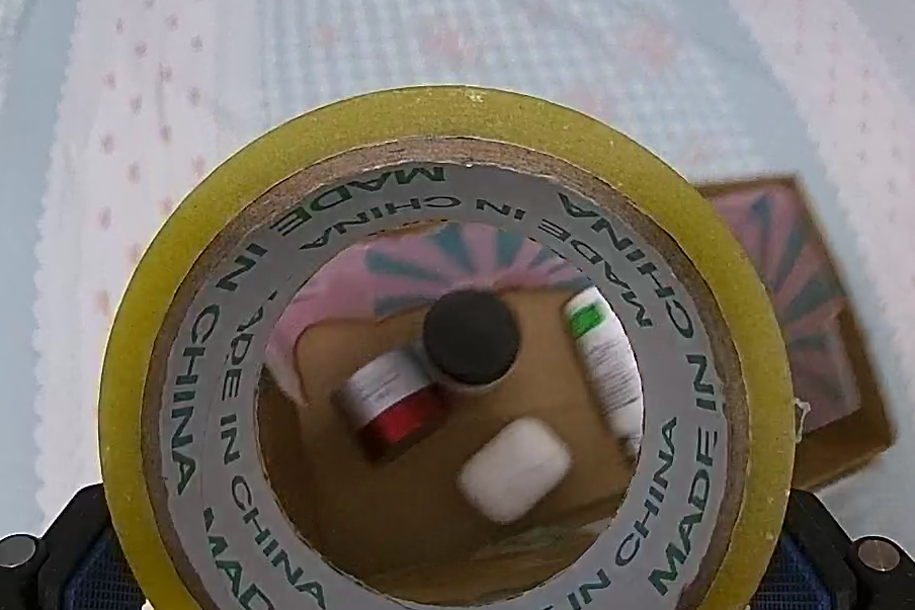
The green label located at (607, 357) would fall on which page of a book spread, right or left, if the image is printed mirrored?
left
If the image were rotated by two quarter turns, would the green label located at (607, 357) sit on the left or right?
left
